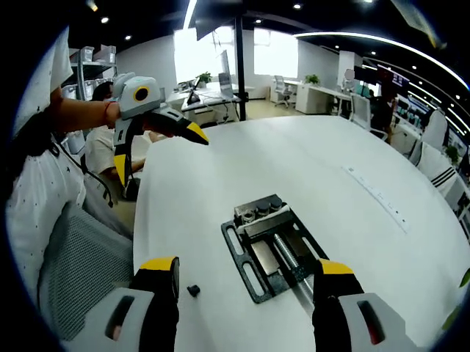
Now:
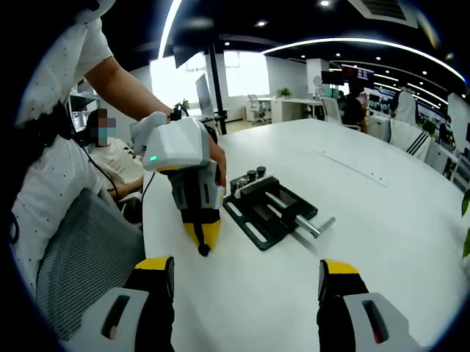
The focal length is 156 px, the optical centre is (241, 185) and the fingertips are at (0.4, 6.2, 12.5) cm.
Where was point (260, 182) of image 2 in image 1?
[271, 218]
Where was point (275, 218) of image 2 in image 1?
[278, 272]
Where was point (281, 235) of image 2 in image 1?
[280, 290]
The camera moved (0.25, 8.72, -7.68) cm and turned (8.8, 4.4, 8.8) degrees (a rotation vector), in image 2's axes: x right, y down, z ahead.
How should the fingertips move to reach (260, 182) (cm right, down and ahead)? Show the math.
Same point in image 1: (271, 218)
Lens distortion: small
Corrected for the turn = (271, 218) rotated by (-8.8, -4.4, -8.8) degrees = (266, 239)
Disparity in y = 239 - 182 = 57 px
Pixels from centre = 239 - 185 = 54 px
Depth = (focal length * move down - pixels from centre * move ahead) / disparity = (156 * 8.72 - 54 * (-7.68)) / 57 = (1360.32 - (-414.72)) / 57 = 1775.04 / 57 = 31.1 cm
Right of the camera = (x - centre x) * depth / focal length = (260 - 241) * 31.1 / 156 = 3.8 cm
Down from the camera = (y - centre y) * depth / focal length = (182 - 185) * 31.1 / 156 = -0.6 cm
Offset = (right, down, depth) - fingertips = (3.8, -0.6, 31.1) - (0.4, 6.2, 12.5) = (3.4, -6.8, 18.6) cm
Is that point where the fingertips would close? no
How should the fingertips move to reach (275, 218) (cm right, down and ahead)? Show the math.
Same point in image 1: (278, 272)
Lens distortion: too large to triangulate
Depth by eye ~ 25.1 cm
Right of the camera ~ 5.7 cm
Down from the camera ~ 5.4 cm
Offset = (right, down, depth) - fingertips = (5.7, 5.4, 25.1) - (0.4, 6.2, 12.5) = (5.3, -0.8, 12.6) cm
Is that point where the fingertips would close? no
